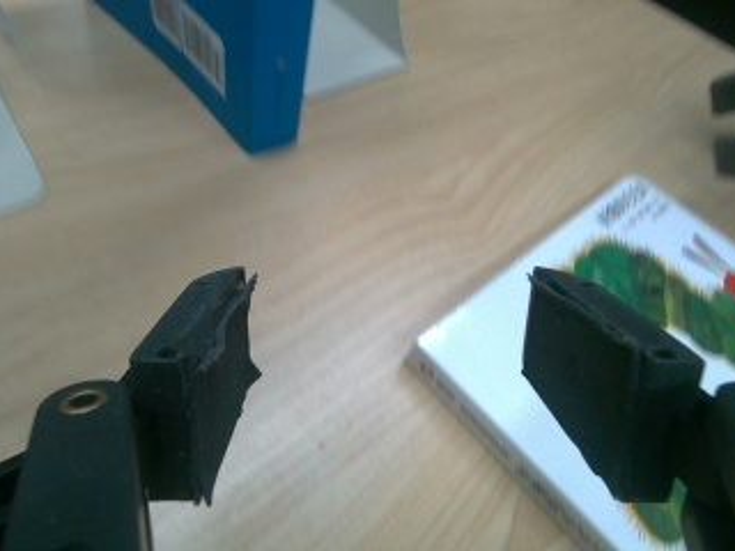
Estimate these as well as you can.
What distance is there between the surface at (644, 432) and the surface at (276, 416)? Roughly is fine.
Answer:
125 millimetres.
Is the surface at (513, 487) less than 97 millimetres away from where the picture was taken?
Answer:
No.
How far is the surface at (138, 258) from me, looking through this camera? Roughly is fine.
Answer:
194 millimetres.
Does the camera see the surface at (276, 416) from a shorter distance than the surface at (331, 246)?
Answer:
Yes.
So which is further, the surface at (644, 432) or the surface at (481, 508)?
Answer:
The surface at (481, 508).
Camera distance of the surface at (320, 497)? Roughly is fine.
Answer:
161 millimetres.
Could you work out the distance between the surface at (320, 497) and the surface at (513, 487)? Roughly is fine.
Answer:
68 millimetres.
